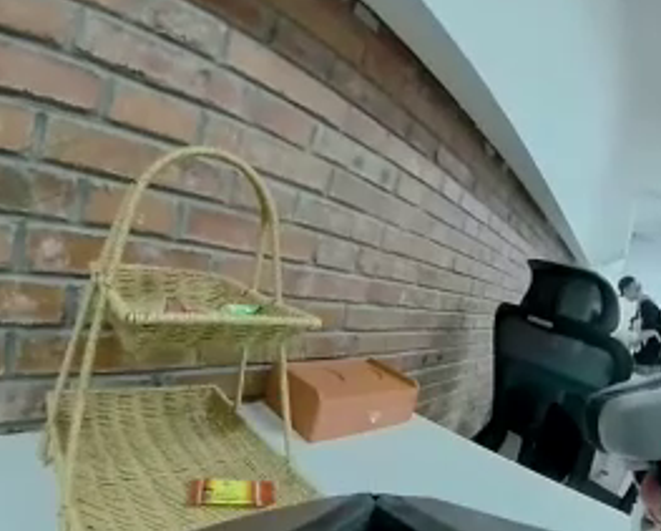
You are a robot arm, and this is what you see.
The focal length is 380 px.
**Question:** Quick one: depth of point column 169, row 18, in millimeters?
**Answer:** 409

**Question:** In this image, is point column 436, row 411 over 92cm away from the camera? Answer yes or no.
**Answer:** yes

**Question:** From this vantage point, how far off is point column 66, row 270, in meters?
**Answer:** 0.388

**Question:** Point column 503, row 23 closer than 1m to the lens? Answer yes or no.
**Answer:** yes

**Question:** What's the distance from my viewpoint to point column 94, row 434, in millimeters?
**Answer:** 371

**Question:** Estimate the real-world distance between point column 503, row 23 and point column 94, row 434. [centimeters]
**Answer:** 99.6

